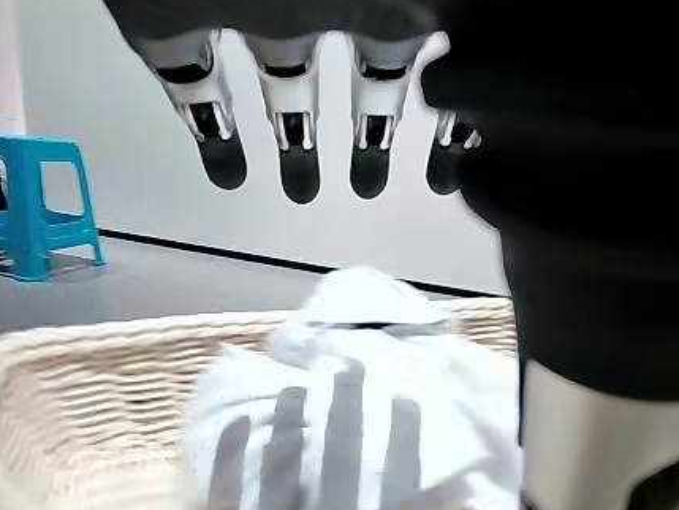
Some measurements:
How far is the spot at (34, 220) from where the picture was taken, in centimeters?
147.4 centimeters
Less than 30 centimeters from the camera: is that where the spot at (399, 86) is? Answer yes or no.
yes
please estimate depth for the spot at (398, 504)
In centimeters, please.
15.8 centimeters
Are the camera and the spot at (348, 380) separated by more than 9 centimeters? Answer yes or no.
yes
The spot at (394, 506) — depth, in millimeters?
158 millimeters
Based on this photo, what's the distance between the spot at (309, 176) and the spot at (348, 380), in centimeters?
8.0 centimeters
